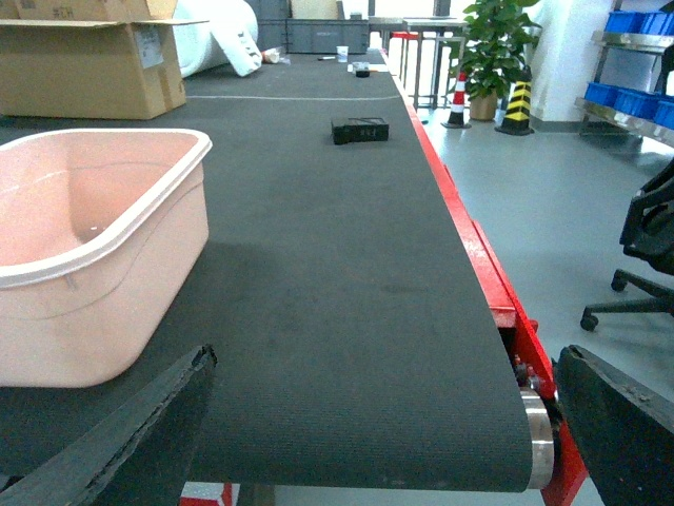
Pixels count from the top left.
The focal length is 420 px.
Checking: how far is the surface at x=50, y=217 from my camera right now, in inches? 21.0 inches.
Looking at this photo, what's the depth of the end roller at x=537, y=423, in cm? 35.2 centimetres.
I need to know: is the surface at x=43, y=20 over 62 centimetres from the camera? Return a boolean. True
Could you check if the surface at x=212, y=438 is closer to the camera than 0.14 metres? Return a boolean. False
